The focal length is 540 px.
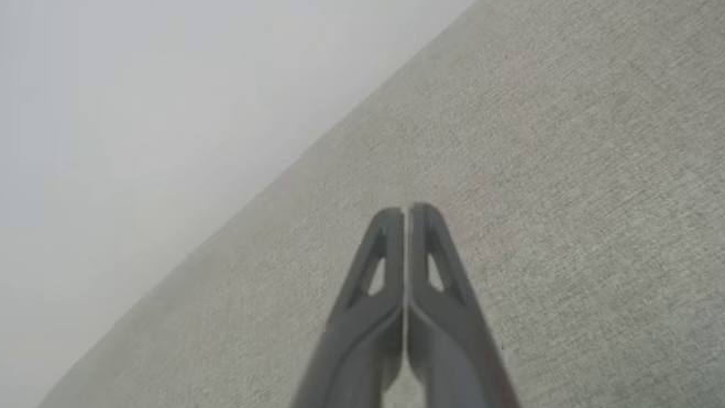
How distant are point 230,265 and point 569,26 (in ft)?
0.97

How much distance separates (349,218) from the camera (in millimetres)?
330

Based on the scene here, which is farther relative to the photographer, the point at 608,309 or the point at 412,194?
the point at 412,194

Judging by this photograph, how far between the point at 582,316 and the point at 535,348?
0.02 m

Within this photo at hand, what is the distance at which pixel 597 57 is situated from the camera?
0.24 meters

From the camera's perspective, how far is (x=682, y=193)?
17.9 centimetres

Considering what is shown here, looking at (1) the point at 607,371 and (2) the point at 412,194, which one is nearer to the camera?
(1) the point at 607,371

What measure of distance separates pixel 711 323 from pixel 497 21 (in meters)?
0.23

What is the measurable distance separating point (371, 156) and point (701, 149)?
0.20m

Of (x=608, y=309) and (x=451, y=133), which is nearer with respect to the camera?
(x=608, y=309)

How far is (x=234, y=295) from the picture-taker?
392 millimetres

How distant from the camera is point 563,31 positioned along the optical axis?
272 millimetres

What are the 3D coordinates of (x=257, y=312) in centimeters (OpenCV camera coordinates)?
(-6.3, 6.7, 35.0)

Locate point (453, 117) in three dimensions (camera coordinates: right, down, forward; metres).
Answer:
(0.053, -0.049, 0.305)

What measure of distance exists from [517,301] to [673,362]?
0.194 feet

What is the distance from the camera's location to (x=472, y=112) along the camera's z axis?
29.4cm

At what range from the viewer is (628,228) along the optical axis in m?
0.19

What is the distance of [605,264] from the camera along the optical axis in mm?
188

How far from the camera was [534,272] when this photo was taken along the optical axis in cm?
20.8

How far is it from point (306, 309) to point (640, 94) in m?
0.20

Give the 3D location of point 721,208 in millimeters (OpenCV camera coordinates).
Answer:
(115, 2, 167)
